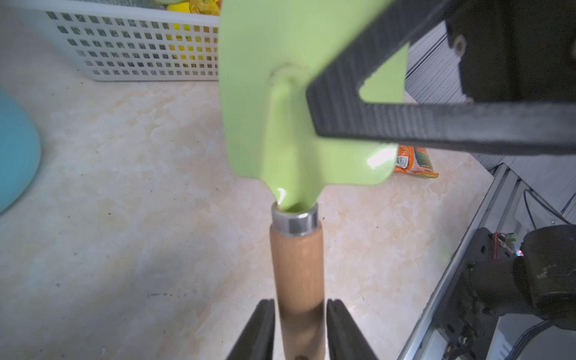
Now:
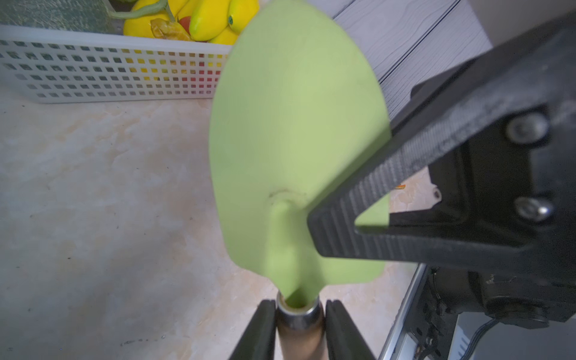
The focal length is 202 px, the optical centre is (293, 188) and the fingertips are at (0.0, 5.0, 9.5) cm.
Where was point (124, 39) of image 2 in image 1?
[165, 13]
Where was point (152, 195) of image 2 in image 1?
[183, 165]
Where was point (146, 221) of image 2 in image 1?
[176, 188]
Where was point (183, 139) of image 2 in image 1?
[212, 117]
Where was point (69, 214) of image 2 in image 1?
[112, 176]
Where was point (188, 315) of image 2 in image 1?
[209, 278]
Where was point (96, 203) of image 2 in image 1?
[135, 169]
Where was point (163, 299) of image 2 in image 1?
[188, 260]
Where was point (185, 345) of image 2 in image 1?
[205, 305]
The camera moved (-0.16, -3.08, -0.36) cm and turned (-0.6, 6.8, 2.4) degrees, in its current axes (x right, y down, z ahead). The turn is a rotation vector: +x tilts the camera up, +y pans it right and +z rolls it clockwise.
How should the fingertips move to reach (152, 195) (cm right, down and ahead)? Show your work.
Same point in image 1: (183, 165)
Lens distortion: small
With the camera's turn undone = (183, 165) rotated by (0.6, -6.8, -2.4) degrees = (148, 167)
Parallax in y = 167 − 195 = -28 px
Pixels from centre = 167 − 188 = -21 px
Depth = (focal length × move down − pixels from centre × move ahead) ÷ parallax = (202 × (-3.08) − (-21) × (-0.36)) ÷ (-28) = (-622.16 − 7.56) ÷ (-28) = -629.72 ÷ (-28) = 22.5 cm
Right of the camera = (x − centre x) × depth ÷ focal length = (152 − 293) × 22.5 ÷ 202 = -15.7 cm
Down from the camera = (y − centre y) × depth ÷ focal length = (195 − 188) × 22.5 ÷ 202 = 0.8 cm
Offset = (right, down, depth) − fingertips = (-15.7, 0.8, 22.5) − (0.0, 5.0, 9.5) = (-15.7, -4.2, 13.0) cm
Between the fingers? no
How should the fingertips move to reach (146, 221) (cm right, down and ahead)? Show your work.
Same point in image 1: (176, 188)
Lens distortion: small
With the camera's turn undone = (176, 188) rotated by (0.6, -6.8, -2.4) degrees = (142, 192)
Parallax in y = 192 − 221 = -29 px
Pixels from centre = 192 − 188 = 4 px
Depth = (focal length × move down − pixels from centre × move ahead) ÷ parallax = (202 × (-3.08) − 4 × (-0.36)) ÷ (-29) = (-622.16 − (-1.44)) ÷ (-29) = -620.72 ÷ (-29) = 21.4 cm
Right of the camera ≈ -15.7 cm
Down from the camera ≈ 3.3 cm
Offset = (right, down, depth) − fingertips = (-15.7, 3.3, 21.4) − (0.0, 5.0, 9.5) = (-15.7, -1.7, 11.9) cm
Between the fingers? no
